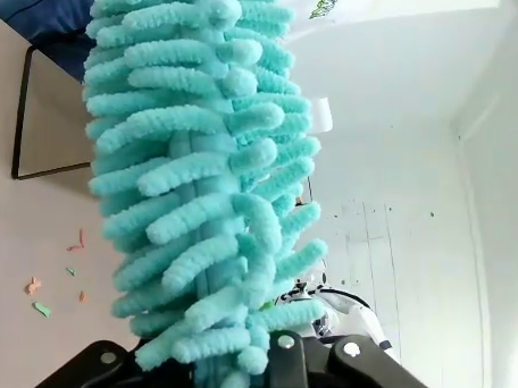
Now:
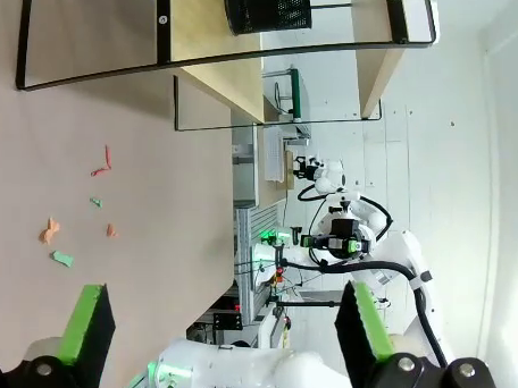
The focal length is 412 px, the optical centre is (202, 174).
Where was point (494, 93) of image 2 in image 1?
[470, 177]
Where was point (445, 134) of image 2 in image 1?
[426, 224]
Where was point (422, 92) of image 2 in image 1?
[399, 187]
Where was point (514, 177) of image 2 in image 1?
[496, 254]
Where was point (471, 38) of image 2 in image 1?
[443, 127]
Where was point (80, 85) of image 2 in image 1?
[59, 180]
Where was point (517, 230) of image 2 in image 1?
[506, 305]
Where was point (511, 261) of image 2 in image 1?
[504, 335]
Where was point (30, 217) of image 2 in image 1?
[18, 272]
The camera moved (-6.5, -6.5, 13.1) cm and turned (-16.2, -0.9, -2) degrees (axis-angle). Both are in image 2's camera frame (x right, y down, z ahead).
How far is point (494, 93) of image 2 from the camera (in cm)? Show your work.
Match in image 1: (470, 177)
Lens distortion: too large to triangulate
Depth: about 303.6 cm
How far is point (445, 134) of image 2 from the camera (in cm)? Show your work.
Match in image 1: (426, 224)
Lens distortion: too large to triangulate
Depth: about 332.5 cm
